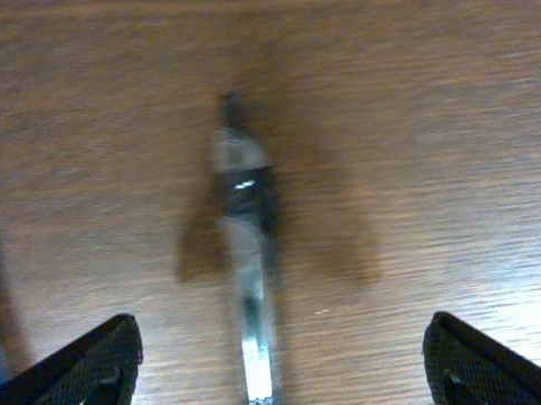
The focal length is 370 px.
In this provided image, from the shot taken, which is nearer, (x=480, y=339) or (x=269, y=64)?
(x=480, y=339)

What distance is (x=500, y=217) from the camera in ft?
0.352

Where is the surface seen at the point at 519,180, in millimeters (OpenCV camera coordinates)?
(74, -7, 105)

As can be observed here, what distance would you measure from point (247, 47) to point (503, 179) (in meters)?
0.085

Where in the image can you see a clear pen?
(247, 259)

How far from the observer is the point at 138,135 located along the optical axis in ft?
0.359

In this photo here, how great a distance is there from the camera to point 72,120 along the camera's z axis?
11.0 centimetres

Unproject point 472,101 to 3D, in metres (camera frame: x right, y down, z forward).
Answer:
(0.059, -0.029, 0.103)

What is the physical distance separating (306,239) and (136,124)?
0.060m

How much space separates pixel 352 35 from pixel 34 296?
0.126 meters

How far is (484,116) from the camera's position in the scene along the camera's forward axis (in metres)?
0.103

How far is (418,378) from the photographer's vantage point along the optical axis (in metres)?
0.117

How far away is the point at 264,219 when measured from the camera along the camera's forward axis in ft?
0.359

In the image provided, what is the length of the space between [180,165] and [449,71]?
0.082 m

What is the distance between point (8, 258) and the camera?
0.385 feet

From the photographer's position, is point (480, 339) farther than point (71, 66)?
No

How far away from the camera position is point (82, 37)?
0.347 feet
